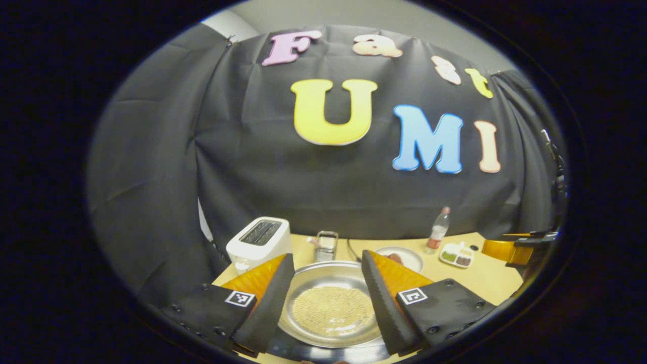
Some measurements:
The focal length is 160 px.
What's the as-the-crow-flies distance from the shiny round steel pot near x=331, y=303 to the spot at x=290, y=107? Approx. 77.5 centimetres.
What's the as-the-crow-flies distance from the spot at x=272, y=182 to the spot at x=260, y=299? Approx. 65.1 centimetres.
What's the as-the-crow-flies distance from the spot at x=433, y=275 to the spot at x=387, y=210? Approx. 39.3 centimetres.
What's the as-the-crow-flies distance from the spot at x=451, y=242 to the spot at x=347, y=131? Approx. 80.3 centimetres.
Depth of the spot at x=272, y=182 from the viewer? Approx. 68.4 centimetres.
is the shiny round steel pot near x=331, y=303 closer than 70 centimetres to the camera Yes.
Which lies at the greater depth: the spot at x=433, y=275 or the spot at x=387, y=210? The spot at x=387, y=210.
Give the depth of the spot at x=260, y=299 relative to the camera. Approx. 6.6 centimetres.
